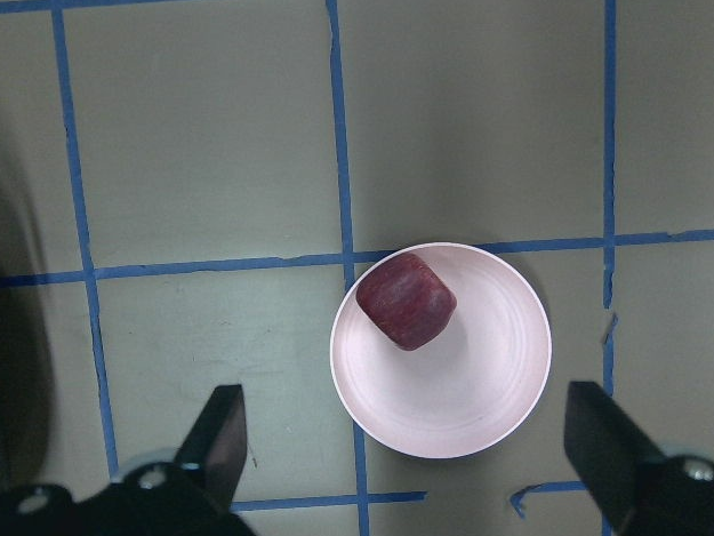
> In this picture, how far from the camera is the spot at pixel column 559, row 176? [millimetres] Digits only.
480
> How long would a straight line from the spot at pixel column 644, row 449 to the spot at pixel column 559, row 176 be? [millimetres] Digits only.
410
> In the actual world, the spot at pixel column 119, row 87 is how far from the spot at pixel column 73, row 104? [millimetres] Digits only.
44
> Please determine how far apart the spot at pixel column 418, row 200 and the spot at pixel column 199, row 424 are. [millimetres] Digits only.
387
> Which object, the spot at pixel column 199, row 424 or the spot at pixel column 73, row 104, has more distance to the camera?
spot at pixel column 73, row 104
> From the camera, how far is the spot at pixel column 5, row 82? [millimetres] Digits only.
474
> Tell me which of the spot at pixel column 644, row 449 and the spot at pixel column 119, row 87 sits nearer to the lens.
spot at pixel column 644, row 449
